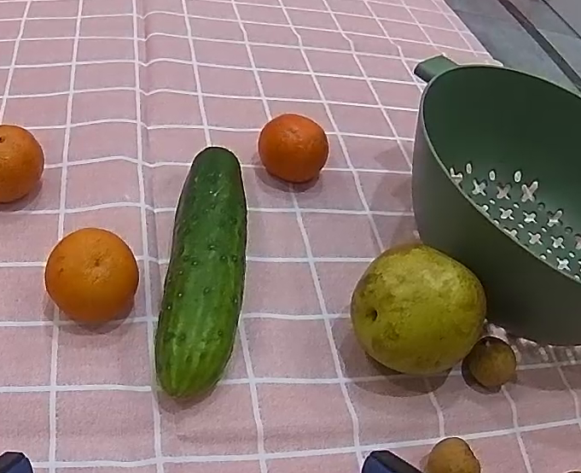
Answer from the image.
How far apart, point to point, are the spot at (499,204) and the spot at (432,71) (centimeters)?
Roughly 11.2 centimeters.
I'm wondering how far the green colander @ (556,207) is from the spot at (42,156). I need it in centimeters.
Roughly 35.0 centimeters.
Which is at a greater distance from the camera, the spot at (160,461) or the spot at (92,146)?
The spot at (92,146).
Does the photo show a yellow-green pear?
Yep.
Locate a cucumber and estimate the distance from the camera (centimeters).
(204,271), 28.7 centimeters
